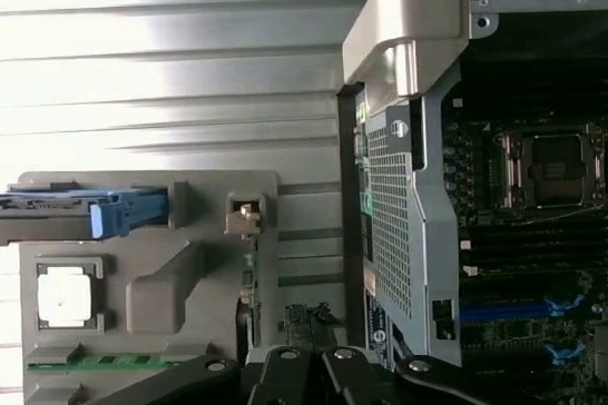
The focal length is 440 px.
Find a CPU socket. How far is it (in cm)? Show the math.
Location: (552, 161)
Endpoints: (505, 171), (603, 164)
Apparent size = √((603 − 505)² + (171 − 164)²) = 98 px
Actual size ≈ 8.4 cm
Distance from the camera = focal length × actual size ÷ apparent size = 440 × 8.4 ÷ 98 = 37.7 cm
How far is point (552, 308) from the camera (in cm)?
35.9
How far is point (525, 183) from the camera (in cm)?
36.1
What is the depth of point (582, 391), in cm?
37.4
